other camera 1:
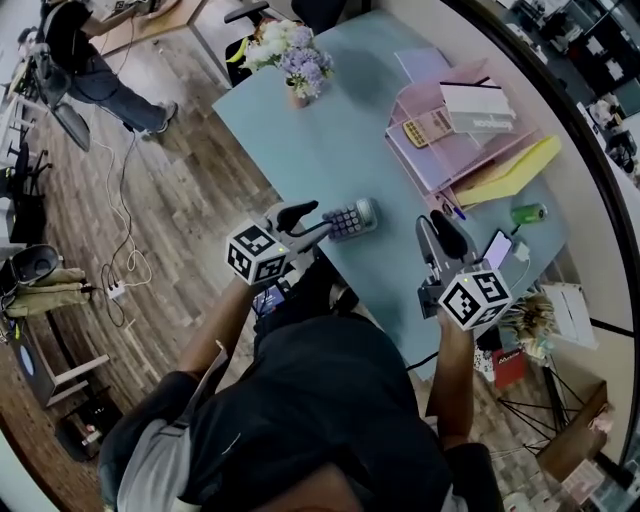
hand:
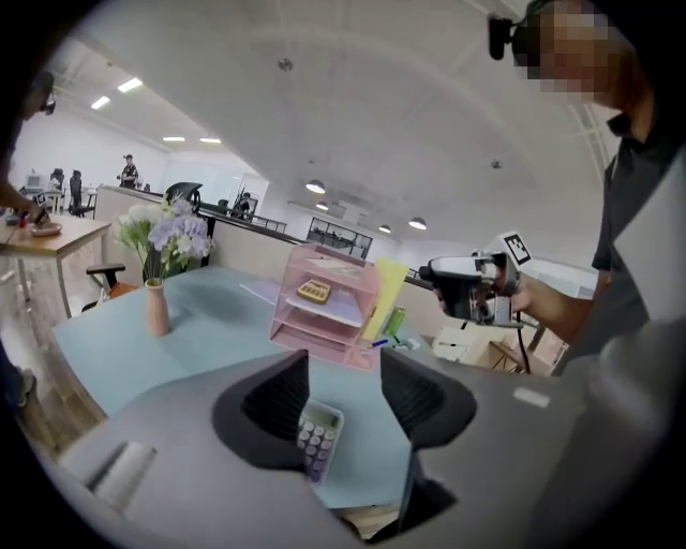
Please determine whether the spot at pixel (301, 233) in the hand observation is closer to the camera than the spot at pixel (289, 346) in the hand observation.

No

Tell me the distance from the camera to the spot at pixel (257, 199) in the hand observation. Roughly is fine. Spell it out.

Sixteen feet

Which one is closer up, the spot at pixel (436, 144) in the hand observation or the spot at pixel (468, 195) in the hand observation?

The spot at pixel (436, 144) in the hand observation

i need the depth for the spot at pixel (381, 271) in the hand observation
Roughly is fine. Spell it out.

Two feet

